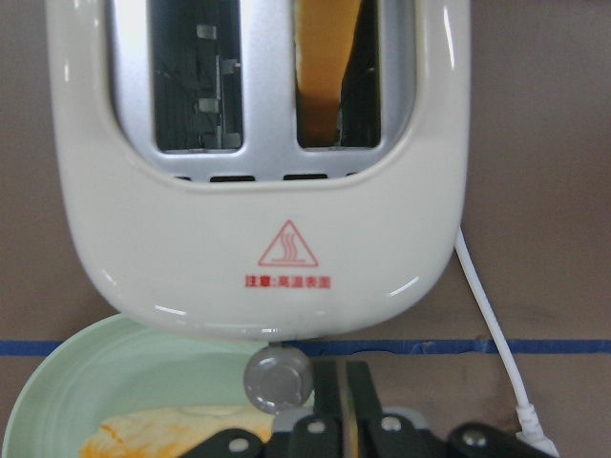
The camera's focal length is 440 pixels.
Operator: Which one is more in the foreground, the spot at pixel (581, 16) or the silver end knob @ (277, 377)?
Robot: The silver end knob @ (277, 377) is in front.
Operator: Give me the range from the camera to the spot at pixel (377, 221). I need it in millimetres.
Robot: I'd estimate 133 mm.
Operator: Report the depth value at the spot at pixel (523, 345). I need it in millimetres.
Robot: 300 mm, roughly.
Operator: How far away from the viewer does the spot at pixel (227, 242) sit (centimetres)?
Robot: 13.0 cm, roughly.
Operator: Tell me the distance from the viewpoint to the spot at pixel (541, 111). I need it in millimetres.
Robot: Roughly 294 mm from the viewpoint.
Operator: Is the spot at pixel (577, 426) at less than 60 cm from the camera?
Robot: Yep.
